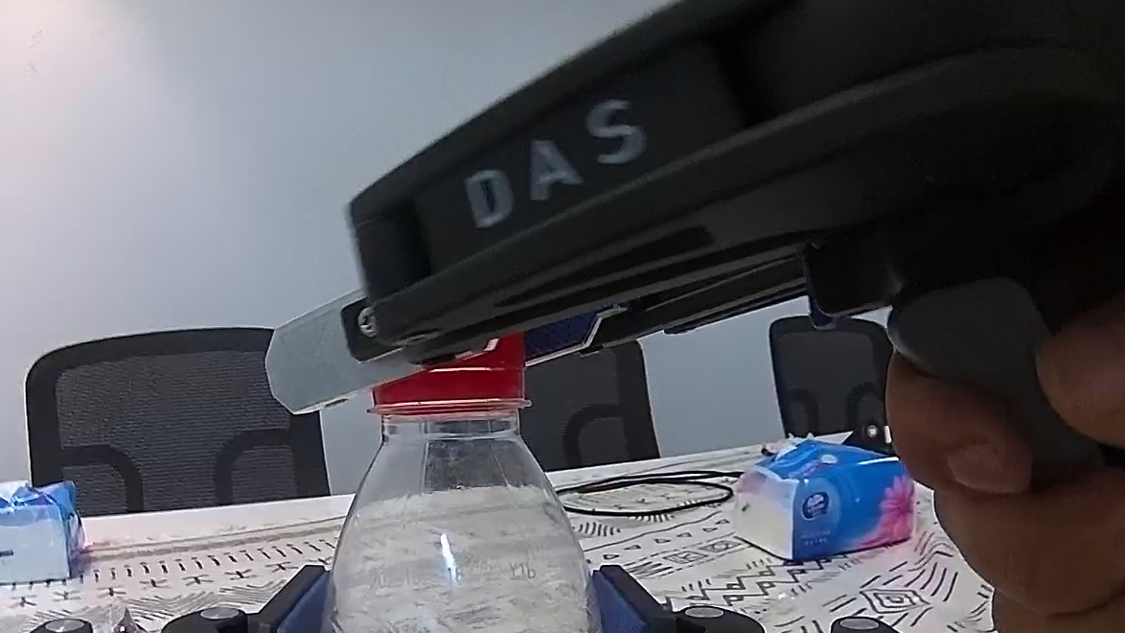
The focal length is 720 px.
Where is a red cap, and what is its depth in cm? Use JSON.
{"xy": [454, 381], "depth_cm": 12.9}
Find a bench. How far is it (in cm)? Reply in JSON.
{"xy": [195, 582], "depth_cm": 57.2}
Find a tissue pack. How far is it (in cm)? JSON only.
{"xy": [828, 501], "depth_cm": 52.3}
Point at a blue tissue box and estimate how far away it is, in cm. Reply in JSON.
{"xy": [18, 534], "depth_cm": 54.6}
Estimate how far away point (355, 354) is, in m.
0.129
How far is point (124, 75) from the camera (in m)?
1.595
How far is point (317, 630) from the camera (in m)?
0.125
